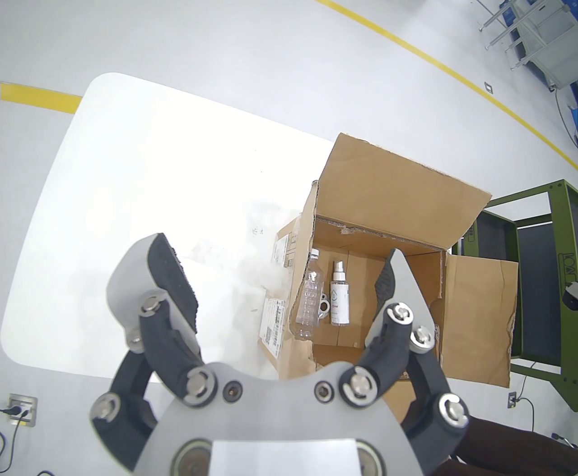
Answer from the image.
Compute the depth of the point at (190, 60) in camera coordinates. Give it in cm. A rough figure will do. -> 112 centimeters
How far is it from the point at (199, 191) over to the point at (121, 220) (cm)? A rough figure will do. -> 15 centimeters
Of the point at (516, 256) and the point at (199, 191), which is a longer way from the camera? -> the point at (516, 256)
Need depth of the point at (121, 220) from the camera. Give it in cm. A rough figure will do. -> 40 centimeters
